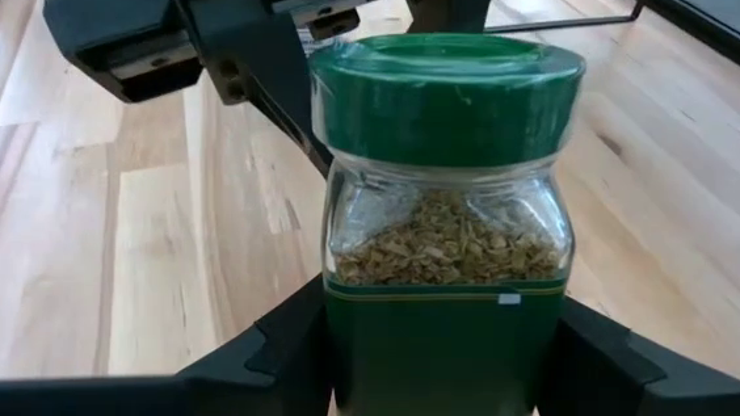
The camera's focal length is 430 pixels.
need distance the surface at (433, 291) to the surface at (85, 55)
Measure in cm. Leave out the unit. 11.7
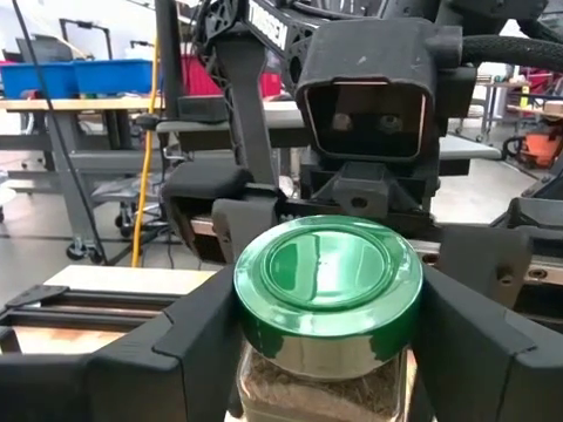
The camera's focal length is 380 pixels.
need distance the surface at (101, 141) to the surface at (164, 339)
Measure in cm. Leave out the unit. 287.9
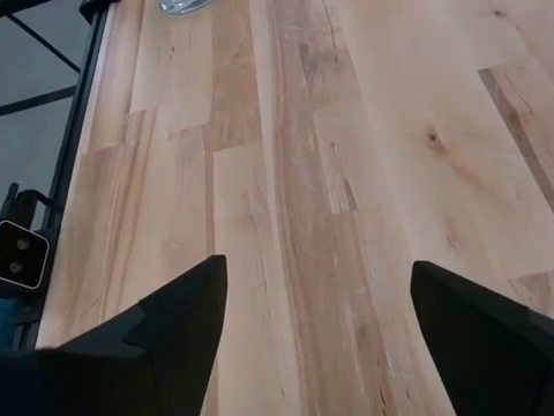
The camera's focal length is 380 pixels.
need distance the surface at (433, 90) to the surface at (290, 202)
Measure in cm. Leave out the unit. 14.6
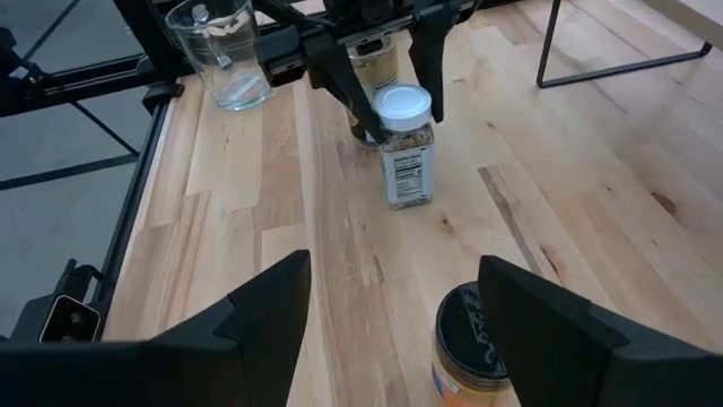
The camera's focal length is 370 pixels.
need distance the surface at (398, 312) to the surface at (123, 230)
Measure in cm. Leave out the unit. 30.3
